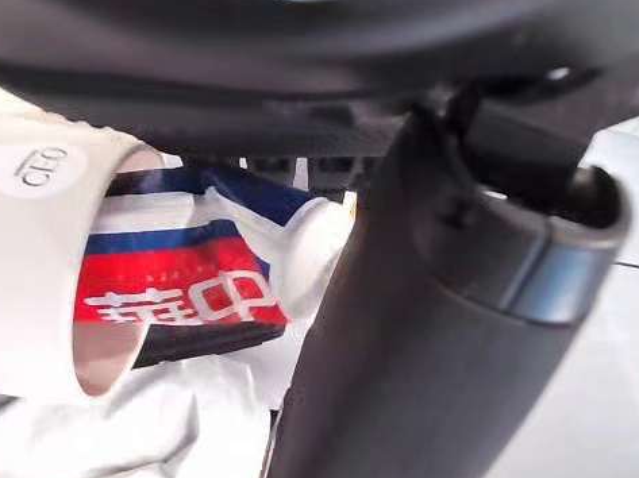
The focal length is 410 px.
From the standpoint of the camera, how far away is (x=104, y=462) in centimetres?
62.6

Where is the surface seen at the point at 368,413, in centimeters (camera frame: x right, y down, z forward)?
(0.7, 2.7, 6.2)

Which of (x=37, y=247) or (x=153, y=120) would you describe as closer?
(x=153, y=120)

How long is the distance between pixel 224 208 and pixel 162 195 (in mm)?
19

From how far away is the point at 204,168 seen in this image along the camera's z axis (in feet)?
0.368

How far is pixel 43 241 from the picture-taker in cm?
9.8

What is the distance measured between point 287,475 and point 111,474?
0.724m

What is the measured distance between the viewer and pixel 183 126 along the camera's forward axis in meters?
0.060

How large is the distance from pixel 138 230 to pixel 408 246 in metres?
0.080

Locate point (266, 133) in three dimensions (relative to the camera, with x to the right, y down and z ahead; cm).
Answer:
(-0.8, -1.7, 6.4)

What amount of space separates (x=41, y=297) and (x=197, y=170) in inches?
1.97

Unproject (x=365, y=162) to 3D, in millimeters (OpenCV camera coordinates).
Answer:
(13, -22, 121)

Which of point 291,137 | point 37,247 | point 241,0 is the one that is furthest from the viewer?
point 37,247

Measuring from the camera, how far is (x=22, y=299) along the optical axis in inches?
3.78

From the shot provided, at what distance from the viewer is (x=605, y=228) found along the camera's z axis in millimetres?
49

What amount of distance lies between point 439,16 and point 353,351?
0.045 meters

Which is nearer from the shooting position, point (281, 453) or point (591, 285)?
point (591, 285)

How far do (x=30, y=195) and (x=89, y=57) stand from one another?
71 mm

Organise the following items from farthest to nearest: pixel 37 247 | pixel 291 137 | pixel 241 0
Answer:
1. pixel 37 247
2. pixel 291 137
3. pixel 241 0

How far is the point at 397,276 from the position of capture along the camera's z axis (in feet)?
0.181

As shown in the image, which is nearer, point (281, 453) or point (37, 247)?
point (281, 453)

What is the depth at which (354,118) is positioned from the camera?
0.194 feet

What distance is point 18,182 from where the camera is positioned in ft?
0.332
